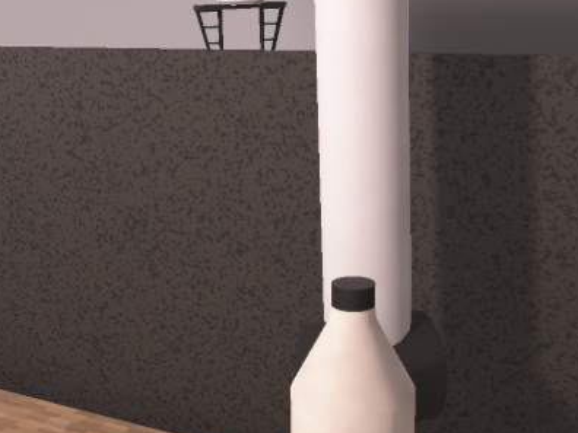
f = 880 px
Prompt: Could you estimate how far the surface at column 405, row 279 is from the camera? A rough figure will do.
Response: 699 mm

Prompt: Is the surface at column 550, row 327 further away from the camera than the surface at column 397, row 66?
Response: Yes

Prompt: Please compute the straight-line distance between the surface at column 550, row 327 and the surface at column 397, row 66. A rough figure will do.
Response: 323 mm

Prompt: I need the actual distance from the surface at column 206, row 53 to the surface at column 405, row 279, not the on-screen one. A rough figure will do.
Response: 380 mm

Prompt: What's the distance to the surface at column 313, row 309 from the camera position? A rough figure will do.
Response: 956 mm

